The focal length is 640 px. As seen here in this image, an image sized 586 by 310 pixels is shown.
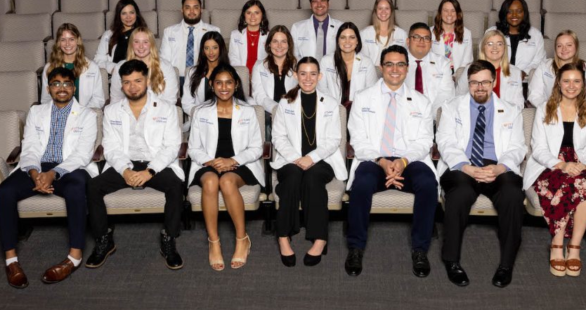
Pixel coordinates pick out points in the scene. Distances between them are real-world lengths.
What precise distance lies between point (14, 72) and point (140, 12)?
1.45 metres

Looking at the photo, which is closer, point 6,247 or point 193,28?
point 6,247

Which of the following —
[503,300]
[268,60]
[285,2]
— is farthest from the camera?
[285,2]

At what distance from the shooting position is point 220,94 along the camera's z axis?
3.70 m

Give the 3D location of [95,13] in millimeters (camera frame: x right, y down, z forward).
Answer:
(-1647, -1187, 5414)

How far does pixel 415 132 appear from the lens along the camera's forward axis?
371 cm

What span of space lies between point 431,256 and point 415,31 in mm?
1625

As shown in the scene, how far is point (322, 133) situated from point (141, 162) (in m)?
1.05

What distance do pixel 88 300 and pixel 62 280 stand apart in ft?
0.91

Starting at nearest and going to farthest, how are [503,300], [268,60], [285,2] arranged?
[503,300], [268,60], [285,2]

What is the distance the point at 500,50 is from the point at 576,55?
0.52 m

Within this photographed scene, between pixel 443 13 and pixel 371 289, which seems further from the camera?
pixel 443 13

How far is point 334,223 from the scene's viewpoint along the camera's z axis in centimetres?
397

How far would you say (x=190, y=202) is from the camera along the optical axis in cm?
357

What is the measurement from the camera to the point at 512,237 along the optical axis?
10.6ft

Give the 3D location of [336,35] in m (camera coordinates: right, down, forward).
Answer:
(0.32, -0.87, 4.70)

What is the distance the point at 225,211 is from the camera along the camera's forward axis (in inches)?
162

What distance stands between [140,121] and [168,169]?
13.9 inches

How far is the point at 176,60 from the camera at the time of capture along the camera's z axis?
16.4 ft

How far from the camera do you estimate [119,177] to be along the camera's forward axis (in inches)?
140

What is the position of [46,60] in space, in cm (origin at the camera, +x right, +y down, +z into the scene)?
(-191, -73, 504)

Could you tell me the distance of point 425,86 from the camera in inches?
172
